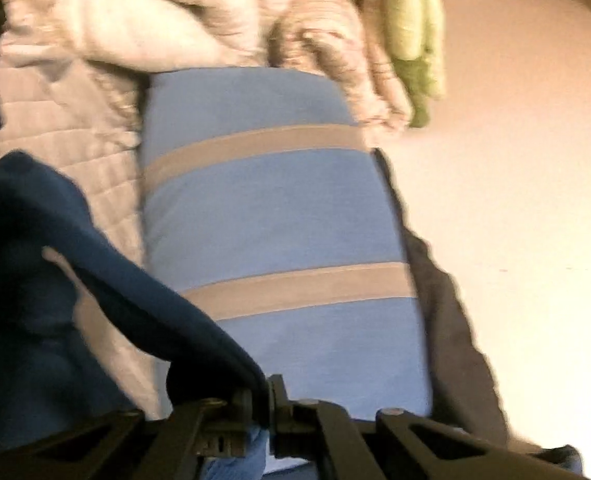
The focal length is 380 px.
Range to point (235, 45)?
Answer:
53 cm
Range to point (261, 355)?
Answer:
37 cm
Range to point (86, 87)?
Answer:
42 cm
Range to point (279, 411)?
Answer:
10 cm
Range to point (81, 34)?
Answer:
41 cm
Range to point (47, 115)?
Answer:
36 cm
